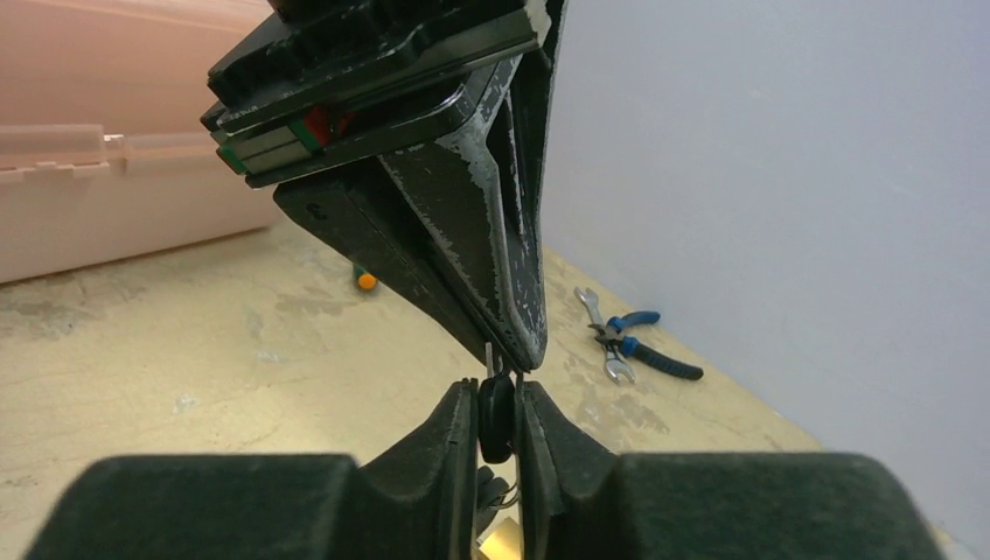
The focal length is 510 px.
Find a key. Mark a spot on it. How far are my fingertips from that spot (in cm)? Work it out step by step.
Where the fingertips would meet: at (497, 376), depth ≈ 14.8 cm
Key: at (496, 418), depth ≈ 12.8 cm
Ahead = object depth − fingertip depth = 12.8 − 14.8 = -2.0 cm
Right of the fingertips ≈ 0.0 cm
Down from the fingertips ≈ 0.7 cm
Distance = √(ahead² + right² + down²) = √((-2.0)² + 0.0² + 0.7²) = 2.1 cm
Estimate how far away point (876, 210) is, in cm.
53.1
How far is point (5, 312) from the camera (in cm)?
34.4
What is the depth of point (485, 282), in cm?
12.1
